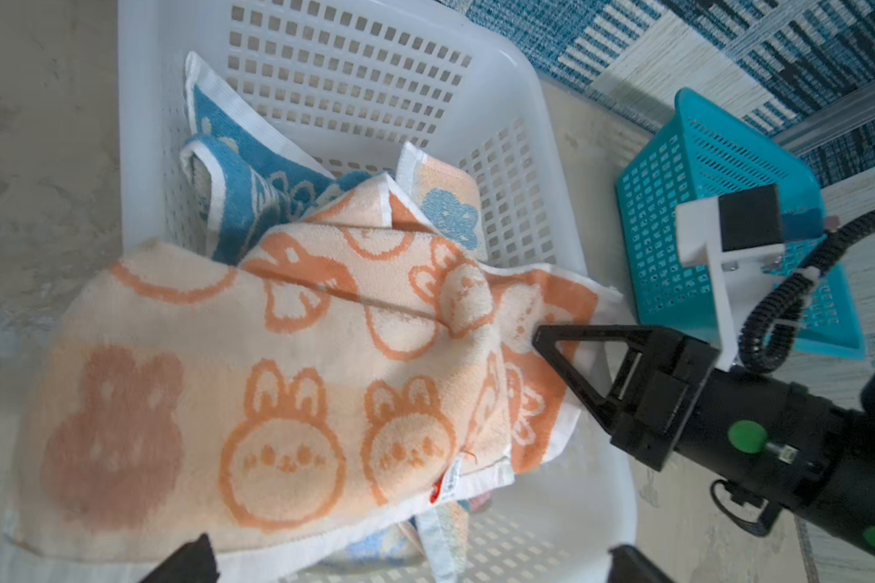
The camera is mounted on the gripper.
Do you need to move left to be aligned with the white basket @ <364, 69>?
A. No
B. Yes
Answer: B. Yes
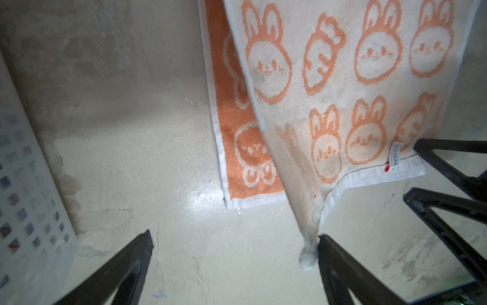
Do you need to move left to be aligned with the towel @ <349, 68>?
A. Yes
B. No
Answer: B. No
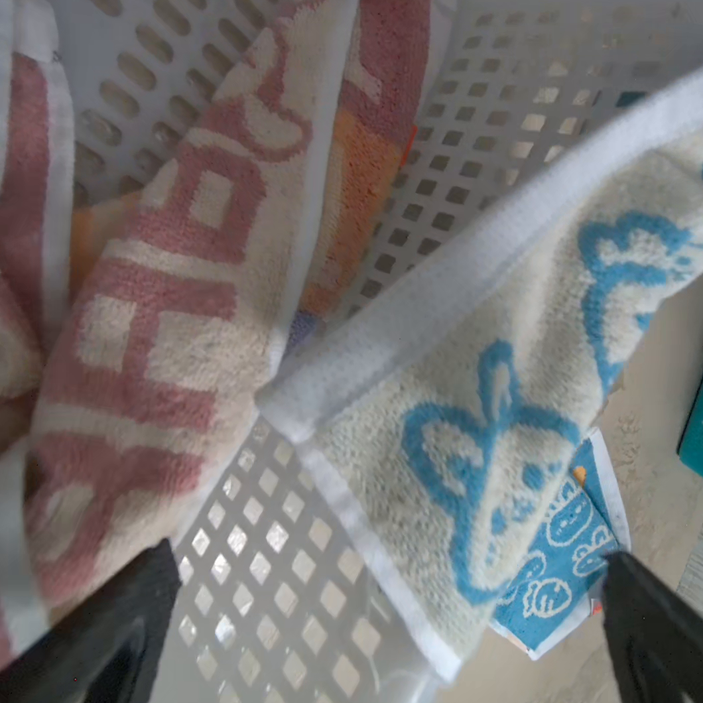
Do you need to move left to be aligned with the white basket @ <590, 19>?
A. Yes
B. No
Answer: B. No
